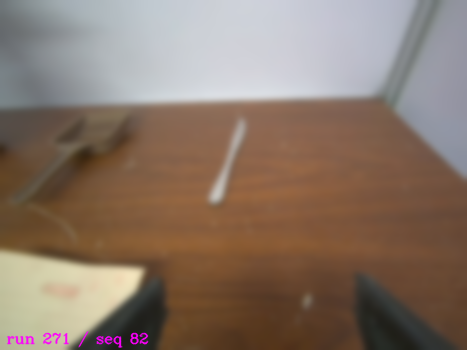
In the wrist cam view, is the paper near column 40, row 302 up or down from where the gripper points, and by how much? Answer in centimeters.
Jog 9.0 cm down.
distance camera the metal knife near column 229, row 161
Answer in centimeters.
About 31.5 cm.
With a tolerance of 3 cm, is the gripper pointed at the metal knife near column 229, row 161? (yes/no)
No.
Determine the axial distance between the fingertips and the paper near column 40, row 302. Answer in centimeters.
About 4.8 cm along the axis.
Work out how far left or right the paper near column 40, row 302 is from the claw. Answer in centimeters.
About 19.0 cm left.
